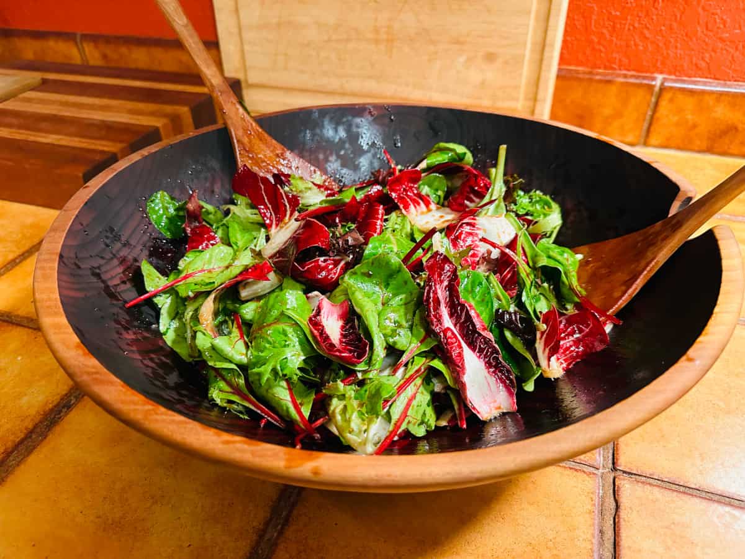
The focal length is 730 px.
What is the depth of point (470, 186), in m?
0.511
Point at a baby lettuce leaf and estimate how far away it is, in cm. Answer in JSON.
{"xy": [383, 301], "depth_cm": 40.9}
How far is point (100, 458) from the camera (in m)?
0.436
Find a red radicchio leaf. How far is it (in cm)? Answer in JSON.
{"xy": [467, 343], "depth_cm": 38.6}
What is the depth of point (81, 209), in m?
0.413
